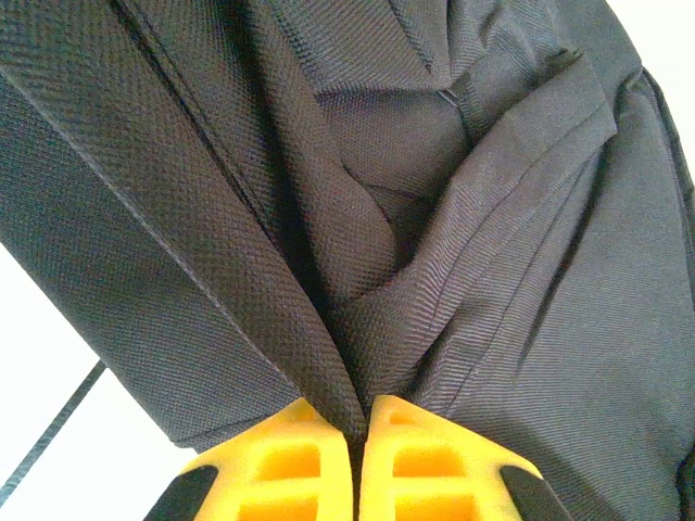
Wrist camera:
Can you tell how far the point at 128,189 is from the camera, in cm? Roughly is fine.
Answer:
7 cm
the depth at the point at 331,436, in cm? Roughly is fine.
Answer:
7 cm
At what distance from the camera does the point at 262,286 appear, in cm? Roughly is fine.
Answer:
8 cm
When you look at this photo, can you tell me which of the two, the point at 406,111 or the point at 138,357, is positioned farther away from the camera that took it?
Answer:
the point at 406,111
